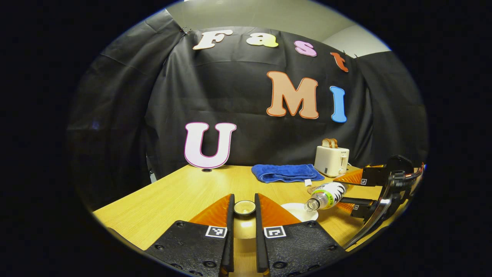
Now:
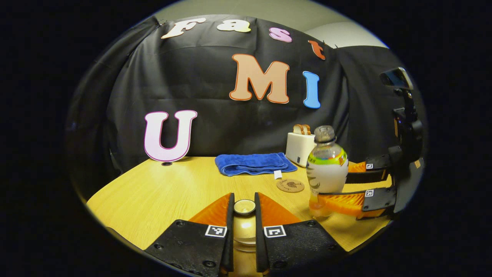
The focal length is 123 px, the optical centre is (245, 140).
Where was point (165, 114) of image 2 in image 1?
[206, 125]
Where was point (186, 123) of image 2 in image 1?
[226, 134]
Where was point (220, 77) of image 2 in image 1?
[257, 94]
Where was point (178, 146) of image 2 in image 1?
[218, 154]
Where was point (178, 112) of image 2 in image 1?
[218, 124]
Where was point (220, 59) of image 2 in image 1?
[256, 75]
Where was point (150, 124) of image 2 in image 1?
[191, 133]
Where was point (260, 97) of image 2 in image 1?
[293, 113]
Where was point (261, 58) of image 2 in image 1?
[292, 75]
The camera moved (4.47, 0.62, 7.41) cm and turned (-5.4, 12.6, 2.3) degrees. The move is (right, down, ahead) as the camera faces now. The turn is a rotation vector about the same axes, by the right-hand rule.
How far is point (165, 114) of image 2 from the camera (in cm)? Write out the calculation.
Match in image 1: (206, 125)
Lens distortion: too large to triangulate
Estimated depth ≈ 55.0 cm
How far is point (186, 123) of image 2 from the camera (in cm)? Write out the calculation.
Match in image 1: (226, 134)
Lens distortion: too large to triangulate
Estimated depth ≈ 58.4 cm
